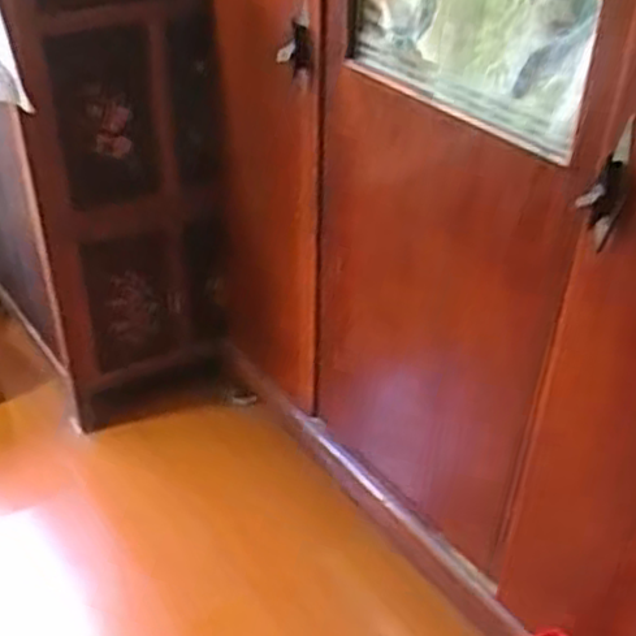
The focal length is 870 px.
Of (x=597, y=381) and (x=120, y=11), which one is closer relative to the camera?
(x=597, y=381)

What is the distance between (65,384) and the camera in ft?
6.025

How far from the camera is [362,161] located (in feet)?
4.497

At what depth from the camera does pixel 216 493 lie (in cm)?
173.2

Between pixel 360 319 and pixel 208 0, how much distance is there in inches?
22.36

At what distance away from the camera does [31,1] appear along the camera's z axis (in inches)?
56.61

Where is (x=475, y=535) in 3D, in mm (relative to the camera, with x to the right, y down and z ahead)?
(253, 351, 1355)

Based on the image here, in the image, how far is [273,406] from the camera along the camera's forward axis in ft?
5.867

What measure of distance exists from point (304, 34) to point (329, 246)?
0.315 metres

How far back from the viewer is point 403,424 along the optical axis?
149.5 centimetres

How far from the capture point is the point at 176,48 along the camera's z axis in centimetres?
152.4

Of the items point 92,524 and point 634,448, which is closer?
point 634,448

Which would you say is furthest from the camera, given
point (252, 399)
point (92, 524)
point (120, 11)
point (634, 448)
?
point (252, 399)

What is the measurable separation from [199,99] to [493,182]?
0.634 meters

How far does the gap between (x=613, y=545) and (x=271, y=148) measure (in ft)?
2.761

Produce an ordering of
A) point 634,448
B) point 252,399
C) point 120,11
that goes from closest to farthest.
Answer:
point 634,448 < point 120,11 < point 252,399

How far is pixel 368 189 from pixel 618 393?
20.44 inches

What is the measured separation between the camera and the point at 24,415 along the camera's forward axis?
1.875 m

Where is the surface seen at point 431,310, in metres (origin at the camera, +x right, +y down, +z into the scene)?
(0.177, -0.005, 1.388)

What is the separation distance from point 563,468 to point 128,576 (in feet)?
2.820

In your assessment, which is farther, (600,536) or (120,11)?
(120,11)

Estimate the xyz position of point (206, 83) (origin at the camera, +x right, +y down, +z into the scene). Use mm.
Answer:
(-191, -384, 1561)

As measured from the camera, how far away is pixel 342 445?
1.618 meters
